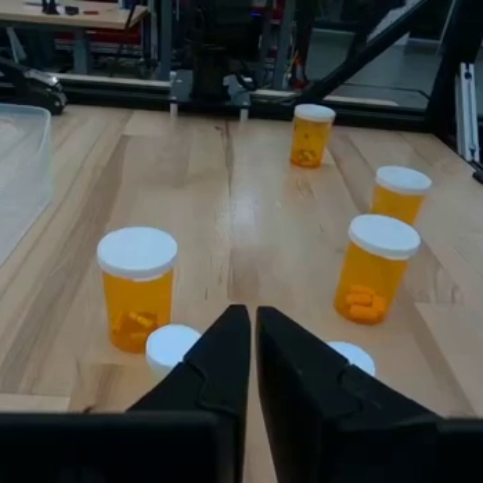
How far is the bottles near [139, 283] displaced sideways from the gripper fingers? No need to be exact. For the bottles near [139, 283]: 5 centimeters left.
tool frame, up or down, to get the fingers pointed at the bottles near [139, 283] Go down.
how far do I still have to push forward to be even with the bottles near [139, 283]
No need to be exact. 14 centimeters or so.
